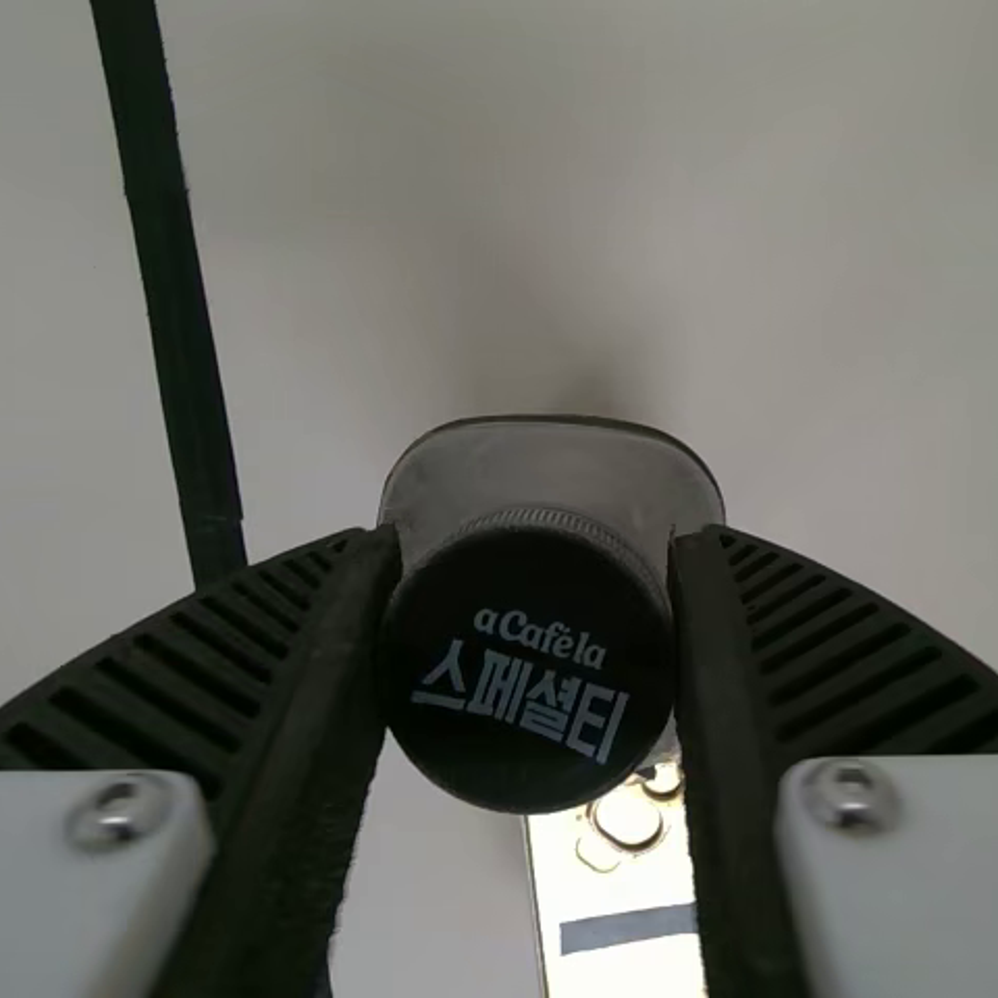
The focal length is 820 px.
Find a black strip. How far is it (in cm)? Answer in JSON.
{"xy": [156, 217], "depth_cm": 25.5}
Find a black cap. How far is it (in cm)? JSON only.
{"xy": [531, 670], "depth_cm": 9.8}
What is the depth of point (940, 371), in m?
0.269
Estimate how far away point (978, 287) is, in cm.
26.6
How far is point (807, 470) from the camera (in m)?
0.270
